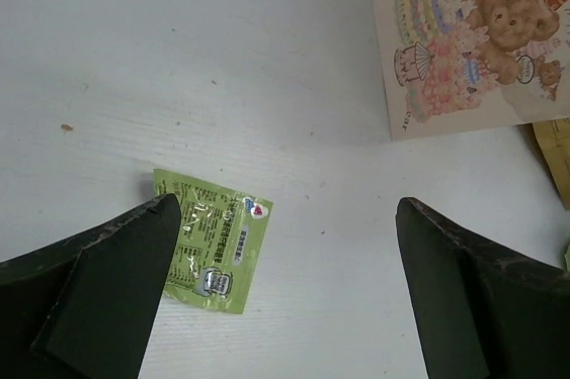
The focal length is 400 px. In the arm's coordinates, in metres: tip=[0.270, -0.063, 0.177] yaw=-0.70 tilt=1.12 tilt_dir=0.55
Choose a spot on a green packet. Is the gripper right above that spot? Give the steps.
Green packet: pixel (223, 219)
Spot straight below the gripper: (173, 209)
Offset right in the image ≈ 0.035 m
Offset up in the image ≈ -0.007 m
Image right, in the arm's axes = (cos(yaw), sin(yaw)) = (cos(-0.70), sin(-0.70)) = (0.765, -0.644)
Image up, in the arm's axes = (-sin(yaw), cos(yaw)) = (0.644, 0.765)
Move = offset right * image right + offset up * image up = 0.035 * (0.765, -0.644) + (-0.007) * (0.644, 0.765) = (0.022, -0.028) m
New position = tip + move = (0.270, -0.063) + (0.022, -0.028) = (0.292, -0.091) m
Length of the move = sqrt(0.022^2 + (-0.028)^2) = 0.036 m
Lined up (within 0.02 m)? 0.036 >= 0.02, so no
